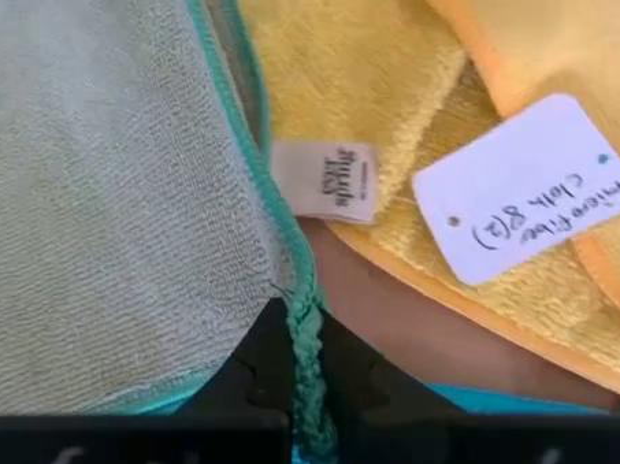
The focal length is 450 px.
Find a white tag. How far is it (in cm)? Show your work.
Pixel: (523, 190)
Edges: (434, 237), (607, 142)
Size in pixels = sqrt((607 - 434)^2 + (237 - 142)^2) = 197 px
Physical size: about 4.8 cm
Depth = focal length * physical size / size in pixels = 450 * 4.8 / 197 = 11.0 cm
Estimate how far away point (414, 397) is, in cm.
6.1
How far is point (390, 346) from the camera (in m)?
0.127
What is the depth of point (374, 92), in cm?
13.1
